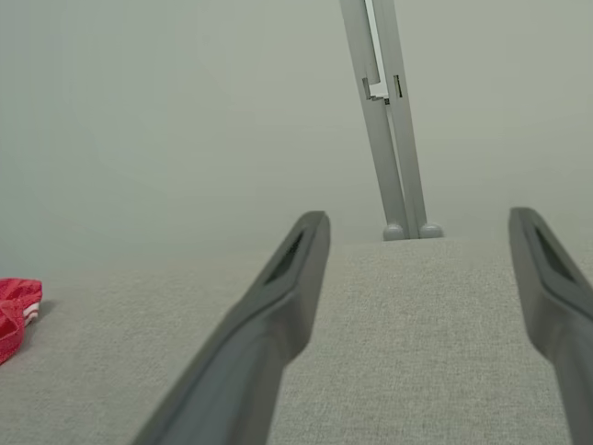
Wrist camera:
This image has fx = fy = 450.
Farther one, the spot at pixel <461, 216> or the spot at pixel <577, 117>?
The spot at pixel <461, 216>.

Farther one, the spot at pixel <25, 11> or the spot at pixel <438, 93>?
The spot at pixel <25, 11>.

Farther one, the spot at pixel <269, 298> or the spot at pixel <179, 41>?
The spot at pixel <179, 41>.

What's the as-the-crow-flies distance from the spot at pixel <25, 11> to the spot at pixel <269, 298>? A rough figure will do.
99 centimetres.

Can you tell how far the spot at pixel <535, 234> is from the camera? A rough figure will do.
9 centimetres.

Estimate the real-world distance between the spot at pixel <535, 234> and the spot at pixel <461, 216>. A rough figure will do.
69 centimetres.

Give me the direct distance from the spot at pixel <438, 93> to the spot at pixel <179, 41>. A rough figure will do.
44 centimetres.

